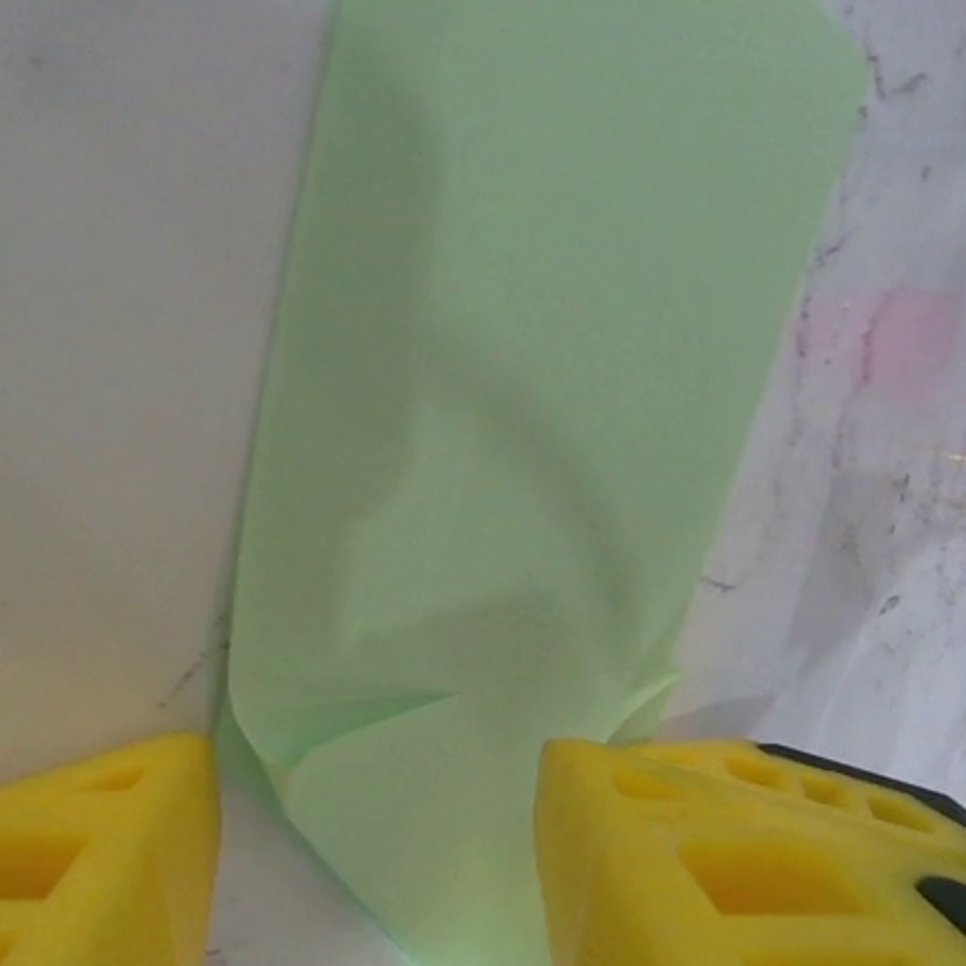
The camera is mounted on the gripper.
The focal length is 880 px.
You point straight at the paper seen at column 576, row 169 after moving 2.3 centimetres right and 5.6 centimetres up.
Moving straight along its axis, the tool tip reaches the level of the paper seen at column 576, row 169 after 4.3 centimetres.
